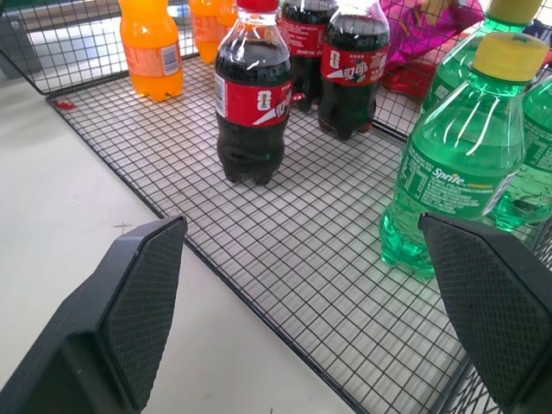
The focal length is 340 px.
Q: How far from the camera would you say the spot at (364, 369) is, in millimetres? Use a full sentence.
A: The camera is separated from the spot at (364, 369) by 210 millimetres.
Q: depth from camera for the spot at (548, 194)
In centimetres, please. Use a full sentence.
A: The estimated depth of the spot at (548, 194) from the camera is 25.9 centimetres.
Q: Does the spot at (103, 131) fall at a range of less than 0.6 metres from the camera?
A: yes
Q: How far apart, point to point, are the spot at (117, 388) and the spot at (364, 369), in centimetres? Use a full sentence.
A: The distance of the spot at (117, 388) from the spot at (364, 369) is about 18.5 centimetres.
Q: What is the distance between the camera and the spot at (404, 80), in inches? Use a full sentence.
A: In camera coordinates, the spot at (404, 80) has a depth of 17.7 inches.
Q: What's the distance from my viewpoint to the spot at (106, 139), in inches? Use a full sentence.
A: From where the picture was taken, the spot at (106, 139) is about 14.3 inches away.
